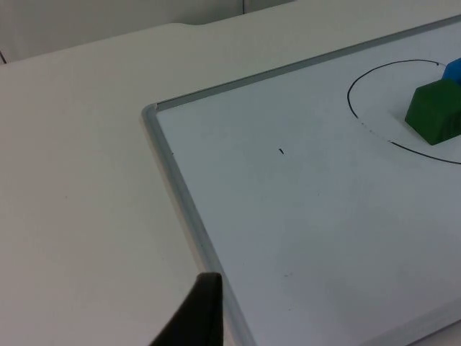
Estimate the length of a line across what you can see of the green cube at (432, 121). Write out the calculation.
Real span ≈ 7.1 cm
Opposite edges: (432, 82), (432, 145)
Span in pixels = 145 - 82 = 63 px
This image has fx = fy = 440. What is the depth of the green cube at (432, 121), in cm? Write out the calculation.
Distance = focal length · real span / span in pixels = 440 · 7.1 / 63 = 49.6 cm
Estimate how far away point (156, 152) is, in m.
0.535
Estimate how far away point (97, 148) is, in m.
0.544
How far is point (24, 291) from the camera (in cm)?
41.9
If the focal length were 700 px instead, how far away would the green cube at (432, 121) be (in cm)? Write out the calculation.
Distance = focal length · real span / span in pixels = 700 · 7.1 / 63 = 78.9 cm
